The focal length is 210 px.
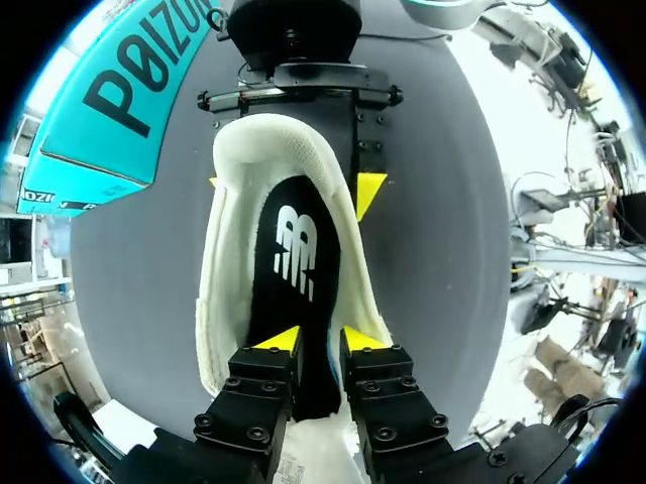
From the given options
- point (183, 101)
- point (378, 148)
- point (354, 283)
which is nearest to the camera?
point (354, 283)

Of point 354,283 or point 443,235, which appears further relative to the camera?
point 443,235

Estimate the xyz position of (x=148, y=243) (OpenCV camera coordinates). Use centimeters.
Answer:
(-19.2, -0.4, 17.6)

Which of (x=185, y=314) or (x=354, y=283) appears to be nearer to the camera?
(x=354, y=283)

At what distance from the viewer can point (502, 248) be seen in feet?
0.578

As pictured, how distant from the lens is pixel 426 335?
0.177 m

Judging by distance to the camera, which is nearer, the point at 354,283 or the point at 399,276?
the point at 354,283

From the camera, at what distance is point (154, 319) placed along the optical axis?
0.177m

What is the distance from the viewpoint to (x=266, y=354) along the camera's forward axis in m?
0.081

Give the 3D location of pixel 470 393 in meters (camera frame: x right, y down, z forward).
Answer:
(0.193, 0.192, 0.179)

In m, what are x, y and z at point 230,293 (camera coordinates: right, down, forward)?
(-0.053, 0.026, 0.110)

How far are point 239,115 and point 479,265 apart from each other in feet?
0.828

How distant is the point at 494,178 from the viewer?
17.5 cm

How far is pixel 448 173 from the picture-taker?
0.175 m

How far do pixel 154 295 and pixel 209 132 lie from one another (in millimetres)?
186

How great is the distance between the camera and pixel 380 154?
130 mm

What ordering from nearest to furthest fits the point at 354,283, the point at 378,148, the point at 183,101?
1. the point at 354,283
2. the point at 378,148
3. the point at 183,101

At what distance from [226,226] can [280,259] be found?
50 millimetres

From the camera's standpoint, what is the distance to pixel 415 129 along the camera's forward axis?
174 mm

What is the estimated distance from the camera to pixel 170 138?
0.571ft

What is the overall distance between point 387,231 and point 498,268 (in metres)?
0.143

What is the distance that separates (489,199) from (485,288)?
3.81 inches

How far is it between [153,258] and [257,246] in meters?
0.145
